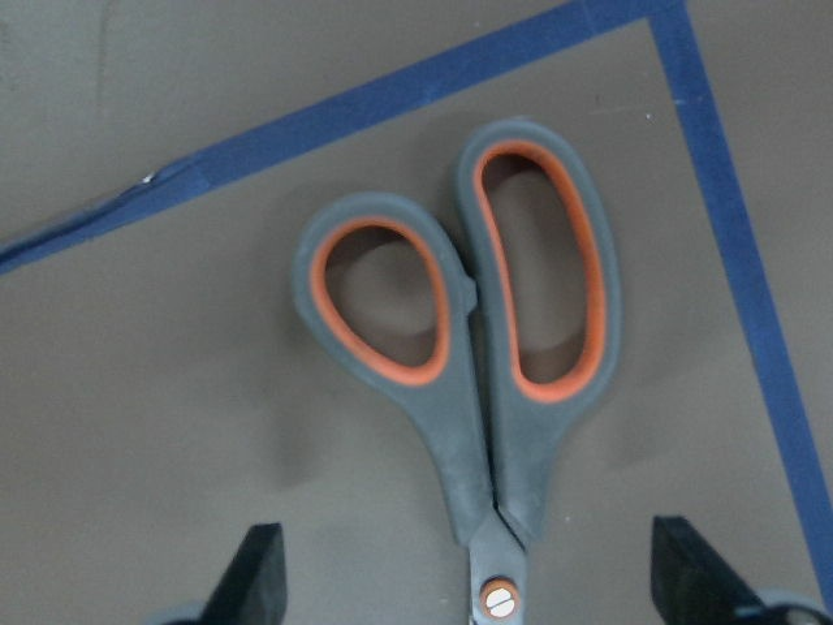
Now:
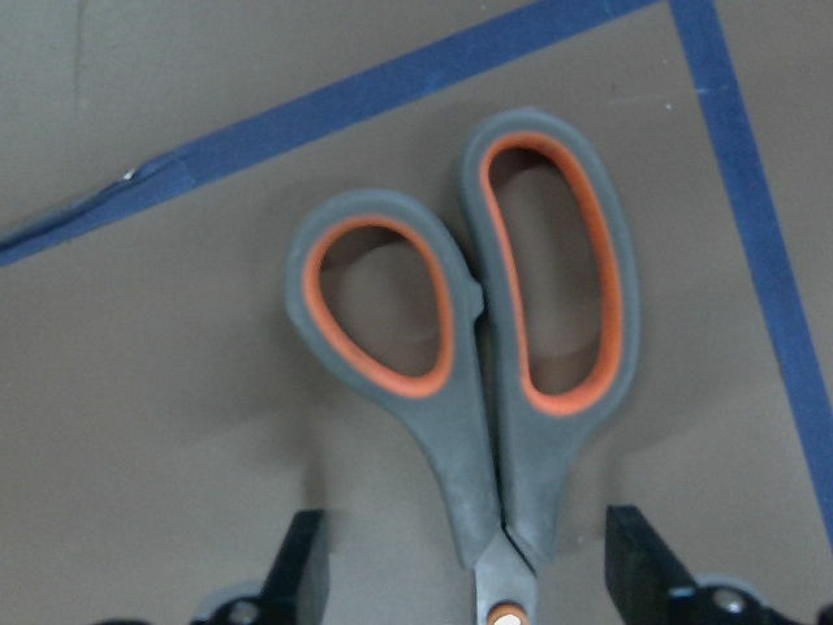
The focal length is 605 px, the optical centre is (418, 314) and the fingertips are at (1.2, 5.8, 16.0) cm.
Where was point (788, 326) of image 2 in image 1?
[759, 319]
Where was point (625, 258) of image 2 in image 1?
[607, 256]
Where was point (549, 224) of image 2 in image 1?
[538, 225]
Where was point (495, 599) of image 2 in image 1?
[487, 574]
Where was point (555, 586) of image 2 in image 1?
[543, 562]
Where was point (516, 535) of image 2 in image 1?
[507, 514]
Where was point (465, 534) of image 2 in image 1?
[460, 513]
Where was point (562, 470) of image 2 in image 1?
[550, 453]
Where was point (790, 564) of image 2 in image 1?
[764, 543]
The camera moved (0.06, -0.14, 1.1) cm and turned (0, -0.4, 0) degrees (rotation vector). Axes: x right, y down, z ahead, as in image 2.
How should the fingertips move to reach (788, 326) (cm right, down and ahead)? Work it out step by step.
Same point in image 1: (759, 319)
Lens distortion: small
Corrected for the turn = (759, 319) rotated by (0, 0.4, 0) degrees = (765, 319)
Shift in x = 765 − 788 = -23 px
Pixels from centre = 765 − 418 = 347 px
Depth = (focal length × move right − pixels from centre × move ahead) ÷ shift = (605 × 0.06 − 347 × 1.1) ÷ (-23) = (36.3 − 381.7) ÷ (-23) = -345.4 ÷ (-23) = 15.0 cm
Right of the camera = (x − centre x) × depth ÷ focal length = (788 − 418) × 15.0 ÷ 605 = 9.2 cm
Down from the camera = (y − centre y) × depth ÷ focal length = (326 − 314) × 15.0 ÷ 605 = 0.3 cm
Offset = (right, down, depth) − fingertips = (9.2, 0.3, 15.0) − (1.2, 5.8, 16.0) = (8.0, -5.5, -1.0) cm
Is that point where the fingertips would close? no
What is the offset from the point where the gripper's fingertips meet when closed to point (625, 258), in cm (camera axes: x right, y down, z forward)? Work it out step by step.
Same point in image 1: (607, 256)
Lens distortion: small
Corrected for the turn = (607, 256) rotated by (0, 0.4, 0) degrees = (612, 256)
Shift in x = 612 − 625 = -13 px
Pixels from centre = 612 − 418 = 194 px
Depth = (focal length × move right − pixels from centre × move ahead) ÷ shift = (605 × 0.06 − 194 × 1.1) ÷ (-13) = (36.3 − 213.4) ÷ (-13) = -177.1 ÷ (-13) = 13.6 cm
Right of the camera = (x − centre x) × depth ÷ focal length = (625 − 418) × 13.6 ÷ 605 = 4.7 cm
Down from the camera = (y − centre y) × depth ÷ focal length = (258 − 314) × 13.6 ÷ 605 = -1.3 cm
Offset = (right, down, depth) − fingertips = (4.7, -1.3, 13.6) − (1.2, 5.8, 16.0) = (3.5, -7.1, -2.4) cm
Is that point where the fingertips would close? no
